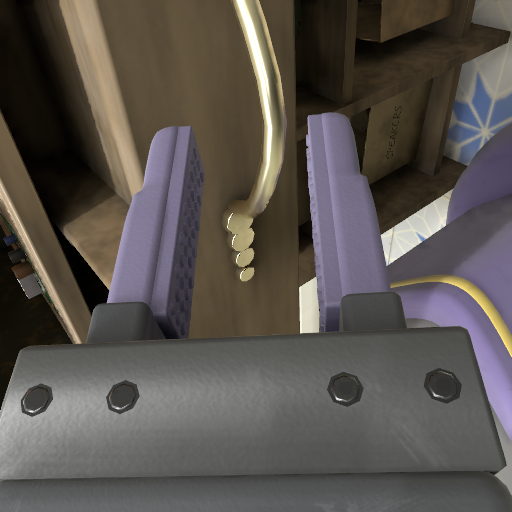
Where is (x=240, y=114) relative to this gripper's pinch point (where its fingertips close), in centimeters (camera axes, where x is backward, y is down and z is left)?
(-6.2, -2.6, 0.5)

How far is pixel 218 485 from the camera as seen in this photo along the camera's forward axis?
60mm

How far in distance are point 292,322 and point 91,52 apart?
0.191m

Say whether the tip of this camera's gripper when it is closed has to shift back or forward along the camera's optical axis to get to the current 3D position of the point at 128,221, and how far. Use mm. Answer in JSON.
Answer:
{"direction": "back", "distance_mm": 24}

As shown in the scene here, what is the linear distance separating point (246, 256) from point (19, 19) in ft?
1.273

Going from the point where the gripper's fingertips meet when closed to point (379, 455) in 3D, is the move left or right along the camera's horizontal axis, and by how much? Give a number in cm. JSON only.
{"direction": "right", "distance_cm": 1.6}

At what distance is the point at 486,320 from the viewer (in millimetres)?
441

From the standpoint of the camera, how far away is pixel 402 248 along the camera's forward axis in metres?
1.227

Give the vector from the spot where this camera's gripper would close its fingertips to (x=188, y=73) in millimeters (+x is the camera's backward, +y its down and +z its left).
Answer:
(-39, -34, 23)

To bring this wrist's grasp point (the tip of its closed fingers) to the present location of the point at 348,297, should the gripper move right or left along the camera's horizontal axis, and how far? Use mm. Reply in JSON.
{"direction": "right", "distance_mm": 17}

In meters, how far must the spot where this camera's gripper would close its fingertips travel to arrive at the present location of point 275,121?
0.032

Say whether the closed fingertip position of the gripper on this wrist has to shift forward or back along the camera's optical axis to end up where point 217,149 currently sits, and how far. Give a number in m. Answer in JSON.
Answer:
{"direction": "forward", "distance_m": 0.064}

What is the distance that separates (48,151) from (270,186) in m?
0.438

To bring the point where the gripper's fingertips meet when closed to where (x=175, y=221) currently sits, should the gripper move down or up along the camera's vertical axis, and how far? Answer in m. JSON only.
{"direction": "down", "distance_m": 0.022}

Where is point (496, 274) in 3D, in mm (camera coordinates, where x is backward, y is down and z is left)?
(-466, 18, -233)

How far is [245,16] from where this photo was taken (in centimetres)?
14.1

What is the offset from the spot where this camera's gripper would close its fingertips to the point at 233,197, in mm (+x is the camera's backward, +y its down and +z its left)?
(-82, 4, 9)

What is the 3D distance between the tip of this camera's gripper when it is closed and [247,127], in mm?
71

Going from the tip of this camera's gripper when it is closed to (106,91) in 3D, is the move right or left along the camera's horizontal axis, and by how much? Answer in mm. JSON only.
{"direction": "left", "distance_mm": 49}

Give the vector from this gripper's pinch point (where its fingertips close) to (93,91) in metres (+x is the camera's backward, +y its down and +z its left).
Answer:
(-0.260, -0.103, 0.130)
